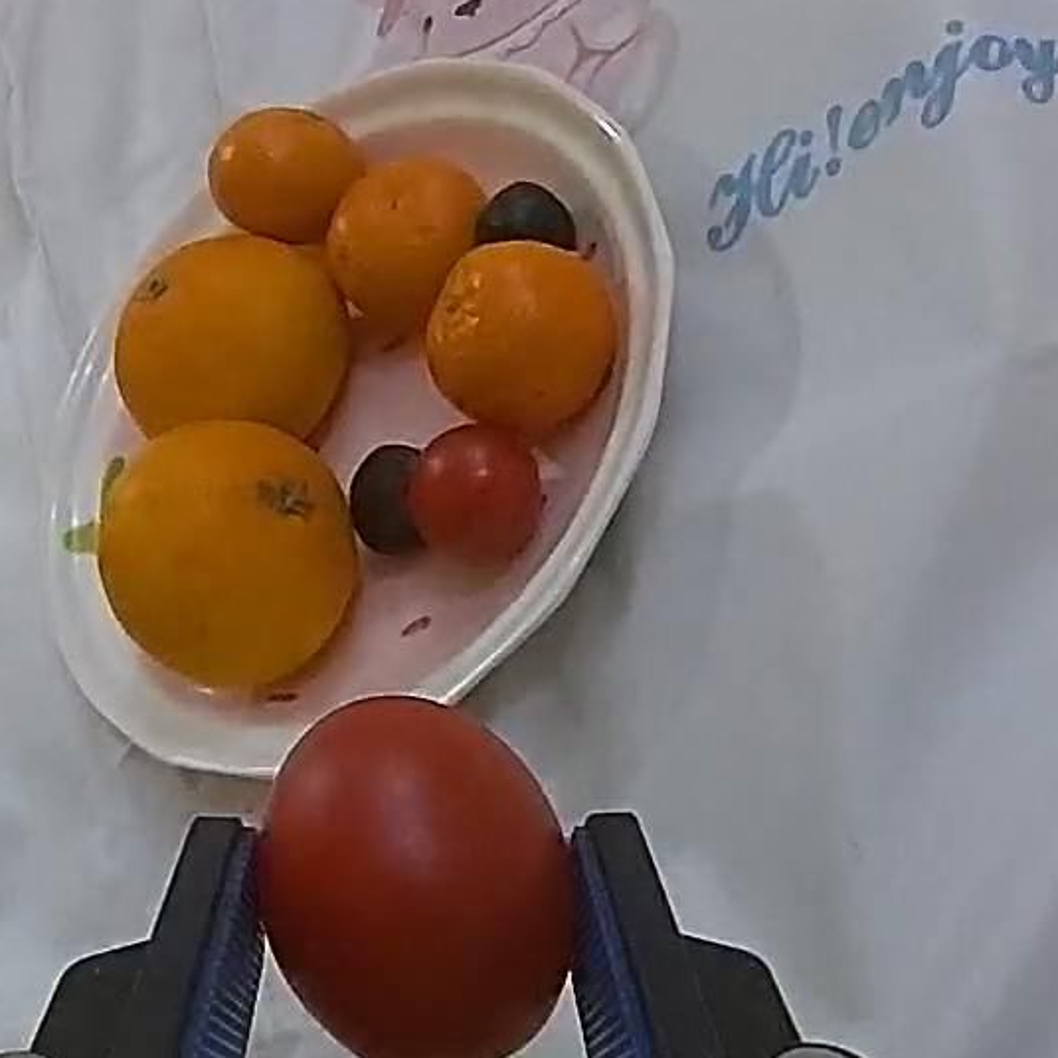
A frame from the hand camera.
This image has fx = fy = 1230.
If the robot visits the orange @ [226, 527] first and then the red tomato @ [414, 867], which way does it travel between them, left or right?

Right

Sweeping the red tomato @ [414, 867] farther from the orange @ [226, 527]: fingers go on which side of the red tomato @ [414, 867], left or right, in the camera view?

Left

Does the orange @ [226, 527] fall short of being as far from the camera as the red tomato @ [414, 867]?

No

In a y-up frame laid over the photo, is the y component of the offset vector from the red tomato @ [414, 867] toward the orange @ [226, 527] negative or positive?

Positive

